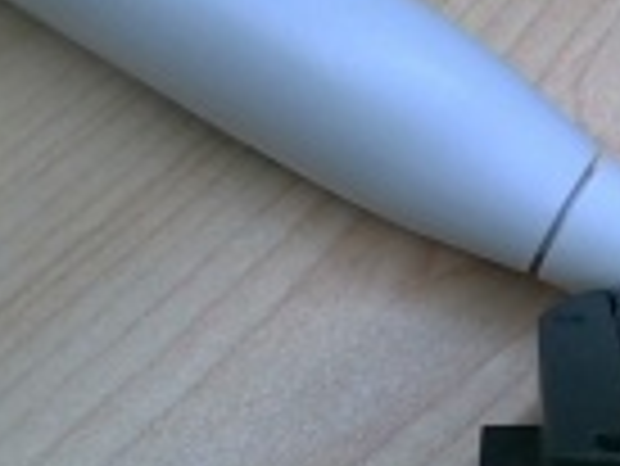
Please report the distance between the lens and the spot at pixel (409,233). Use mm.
Looks like 122 mm.
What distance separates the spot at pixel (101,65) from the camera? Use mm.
Roughly 132 mm.
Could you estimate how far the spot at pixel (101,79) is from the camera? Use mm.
It's about 131 mm away.
